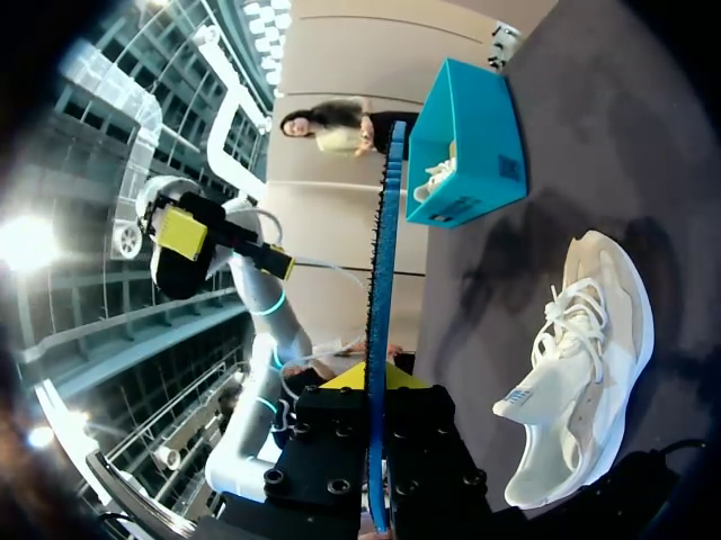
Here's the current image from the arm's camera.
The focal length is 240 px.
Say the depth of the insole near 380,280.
Looks like 8.2 centimeters.
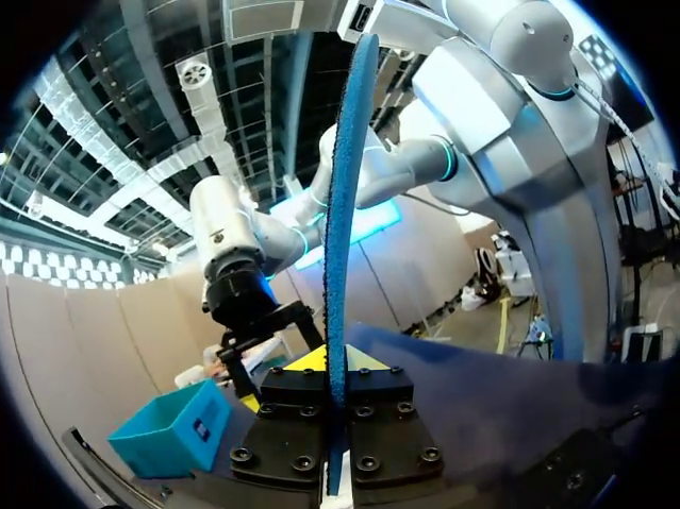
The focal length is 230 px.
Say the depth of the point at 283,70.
Looks like 325.3 centimeters.
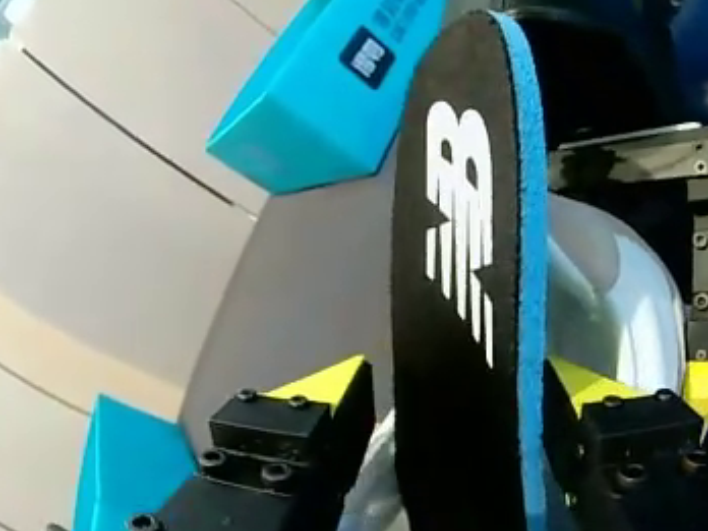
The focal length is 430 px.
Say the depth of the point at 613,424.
Looks like 6.7 centimeters.
